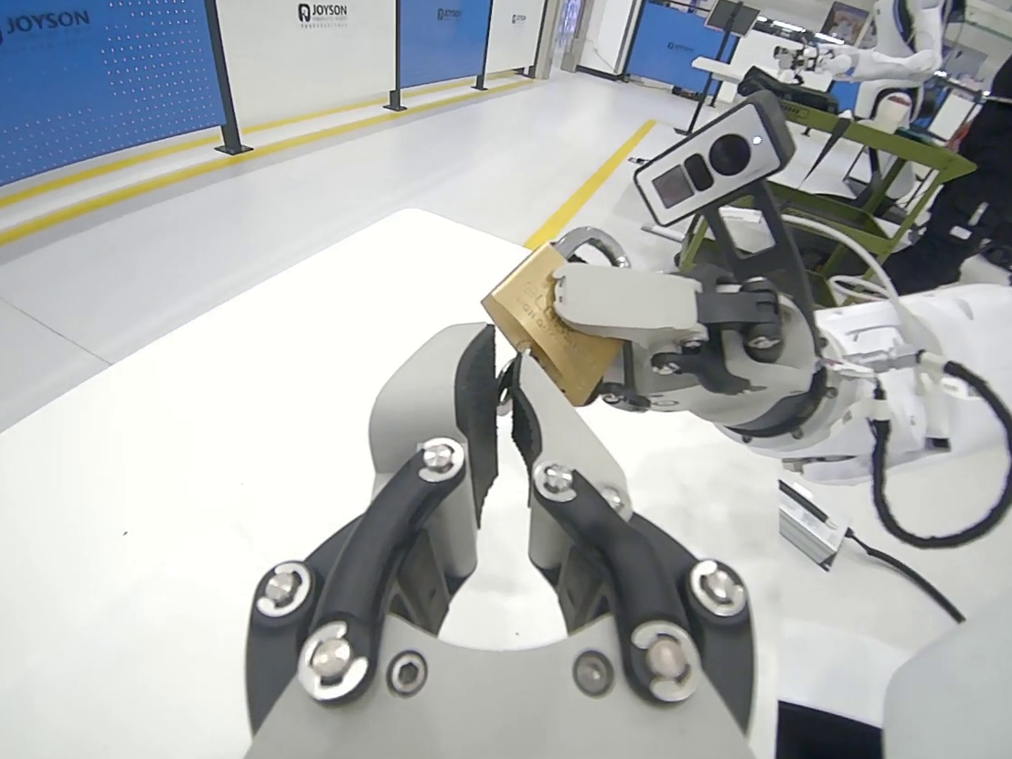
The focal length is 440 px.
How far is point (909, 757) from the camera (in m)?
0.229
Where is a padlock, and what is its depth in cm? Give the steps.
Position in the image: (525, 310)
Edge pixels: (512, 272), (604, 371)
Apparent size = √((604 − 512)² + (371 − 272)²) = 135 px
Real size ≈ 4.3 cm
Distance from the camera = focal length × real size ÷ apparent size = 440 × 4.3 ÷ 135 = 14.0 cm
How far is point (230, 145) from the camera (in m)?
2.232
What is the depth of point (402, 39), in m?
3.208
